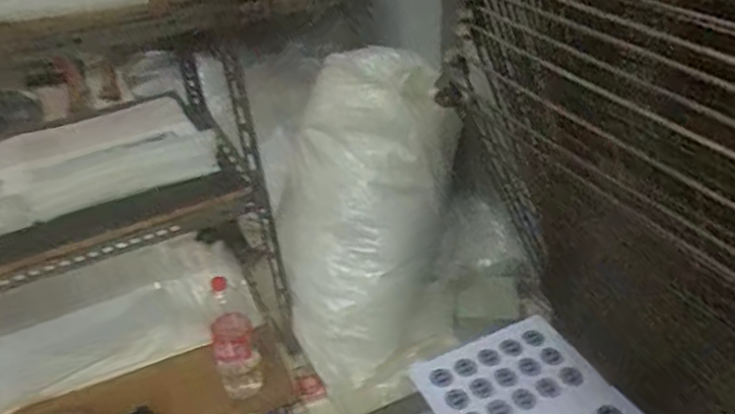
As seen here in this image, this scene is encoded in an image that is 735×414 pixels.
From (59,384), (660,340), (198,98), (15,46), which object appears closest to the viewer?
(15,46)

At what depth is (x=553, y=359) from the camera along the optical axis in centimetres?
121.9

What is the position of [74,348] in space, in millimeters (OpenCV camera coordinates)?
(-655, 317, 1364)

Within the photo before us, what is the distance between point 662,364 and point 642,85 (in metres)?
0.521

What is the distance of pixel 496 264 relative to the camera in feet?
4.870

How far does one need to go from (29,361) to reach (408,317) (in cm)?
84.9

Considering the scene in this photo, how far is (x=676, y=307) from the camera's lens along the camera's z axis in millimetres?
1098

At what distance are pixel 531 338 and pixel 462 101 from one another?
583 mm

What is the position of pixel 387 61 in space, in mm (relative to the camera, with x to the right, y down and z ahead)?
(43, -314, 1317)

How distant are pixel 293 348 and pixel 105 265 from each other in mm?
531

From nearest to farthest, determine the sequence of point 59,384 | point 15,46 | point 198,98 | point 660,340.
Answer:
point 15,46 → point 660,340 → point 59,384 → point 198,98

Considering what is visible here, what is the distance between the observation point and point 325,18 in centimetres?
169.9

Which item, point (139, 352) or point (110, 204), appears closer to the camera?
point (110, 204)

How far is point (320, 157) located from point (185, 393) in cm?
63.7

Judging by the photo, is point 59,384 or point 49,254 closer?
point 49,254

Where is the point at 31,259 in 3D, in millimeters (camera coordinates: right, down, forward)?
(-567, 88, 1031)

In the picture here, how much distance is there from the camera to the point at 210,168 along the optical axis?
3.959ft

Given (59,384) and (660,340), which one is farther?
(59,384)

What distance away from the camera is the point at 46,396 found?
4.300ft

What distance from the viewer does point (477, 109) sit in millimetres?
951

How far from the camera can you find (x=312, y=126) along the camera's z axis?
1.444 metres

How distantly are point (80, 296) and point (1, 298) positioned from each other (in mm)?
176

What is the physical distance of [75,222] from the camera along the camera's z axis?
107.2 cm
